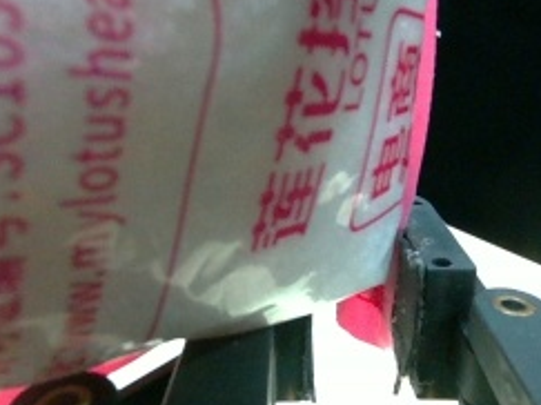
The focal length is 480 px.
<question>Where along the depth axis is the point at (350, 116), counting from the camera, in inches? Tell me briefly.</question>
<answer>The point at (350, 116) sits 2.4 in from the camera.</answer>
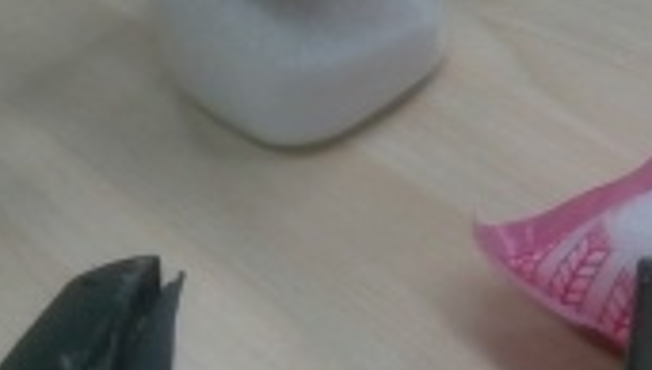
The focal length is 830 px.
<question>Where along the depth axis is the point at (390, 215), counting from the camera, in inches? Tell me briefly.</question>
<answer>The point at (390, 215) sits 8.6 in from the camera.</answer>
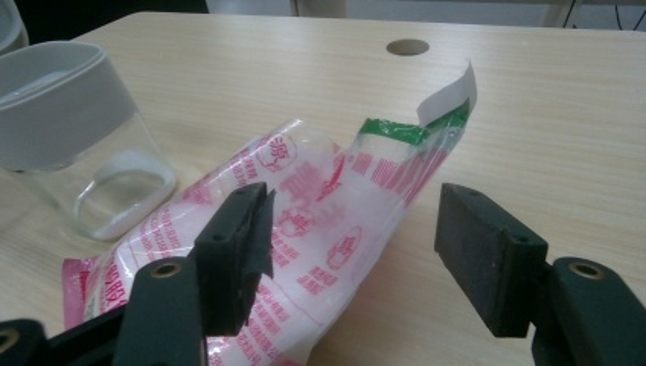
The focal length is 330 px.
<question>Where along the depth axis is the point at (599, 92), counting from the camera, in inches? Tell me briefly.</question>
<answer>The point at (599, 92) sits 11.1 in from the camera.</answer>
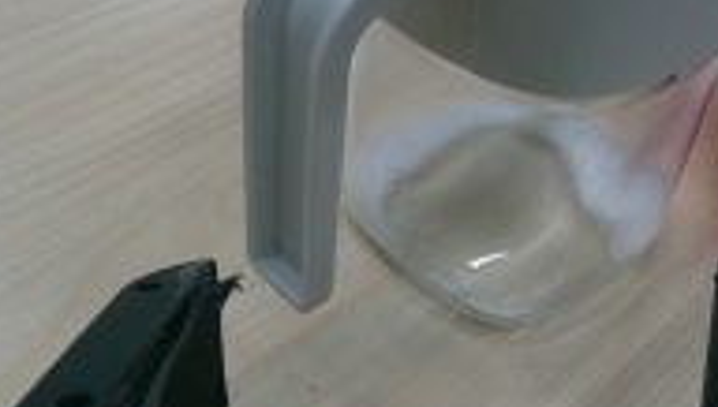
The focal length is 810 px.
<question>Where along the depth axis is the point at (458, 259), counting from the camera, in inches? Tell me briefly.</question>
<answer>The point at (458, 259) sits 8.2 in from the camera.</answer>
